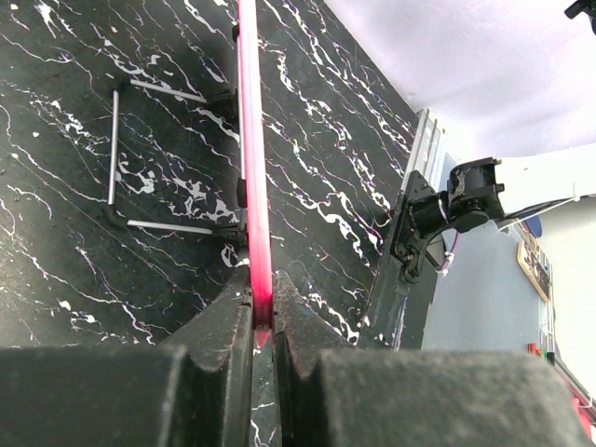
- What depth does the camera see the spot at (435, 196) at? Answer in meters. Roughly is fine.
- 0.65 metres.
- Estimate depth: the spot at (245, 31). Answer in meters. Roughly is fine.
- 0.14 metres.
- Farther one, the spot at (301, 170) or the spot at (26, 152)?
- The spot at (301, 170).
